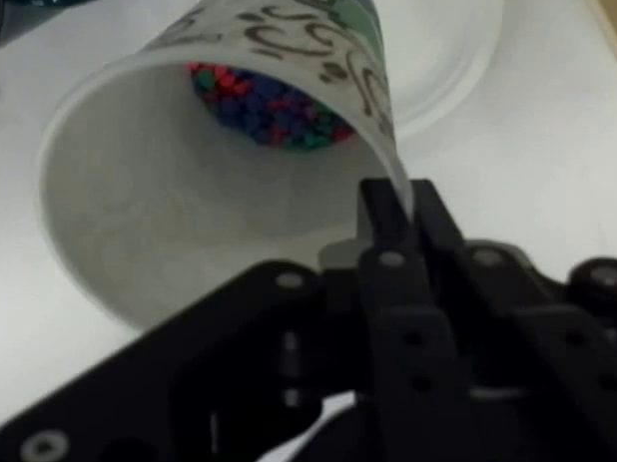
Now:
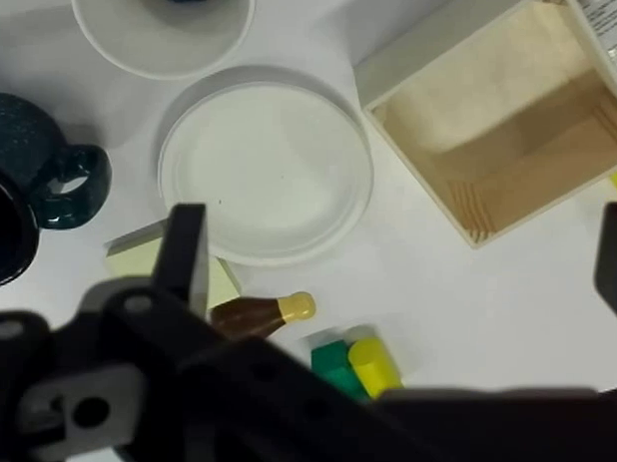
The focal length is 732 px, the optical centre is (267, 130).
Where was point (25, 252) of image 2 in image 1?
out of view
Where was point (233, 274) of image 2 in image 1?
hidden
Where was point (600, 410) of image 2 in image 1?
on the gripper
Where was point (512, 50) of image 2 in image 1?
out of view
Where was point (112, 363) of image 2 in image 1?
on the gripper
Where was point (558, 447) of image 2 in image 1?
on the gripper
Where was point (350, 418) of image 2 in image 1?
on the gripper
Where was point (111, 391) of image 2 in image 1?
on the gripper
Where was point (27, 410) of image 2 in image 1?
on the gripper
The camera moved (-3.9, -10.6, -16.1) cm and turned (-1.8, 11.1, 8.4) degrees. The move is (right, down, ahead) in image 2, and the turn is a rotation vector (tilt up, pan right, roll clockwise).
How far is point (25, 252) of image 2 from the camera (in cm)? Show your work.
In image 1: out of view, so can't triangulate
Depth by eye: about 45.5 cm
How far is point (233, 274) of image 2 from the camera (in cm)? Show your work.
In image 1: hidden, so can't triangulate
Depth by eye: about 56.2 cm
